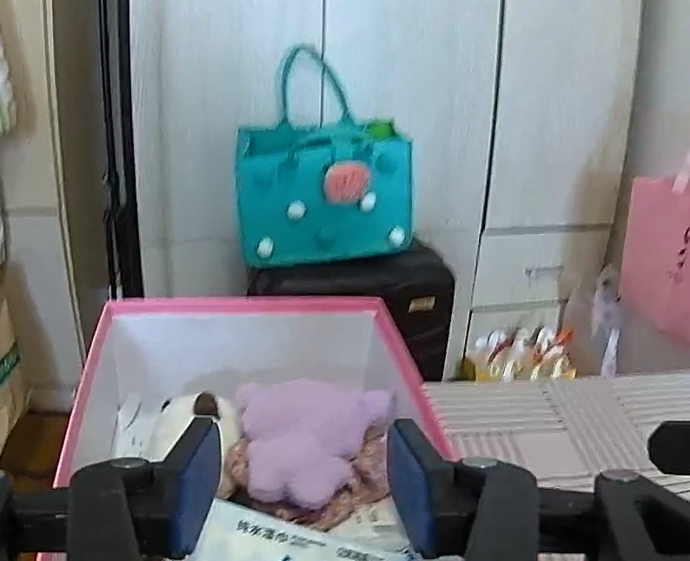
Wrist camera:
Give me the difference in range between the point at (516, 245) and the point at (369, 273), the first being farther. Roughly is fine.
0.3 m
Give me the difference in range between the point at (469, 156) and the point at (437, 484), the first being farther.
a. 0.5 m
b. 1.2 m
b
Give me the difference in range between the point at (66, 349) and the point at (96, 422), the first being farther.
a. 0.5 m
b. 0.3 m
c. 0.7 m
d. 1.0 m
d
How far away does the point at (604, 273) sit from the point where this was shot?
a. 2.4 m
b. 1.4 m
b
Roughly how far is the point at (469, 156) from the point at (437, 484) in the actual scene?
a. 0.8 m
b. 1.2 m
b
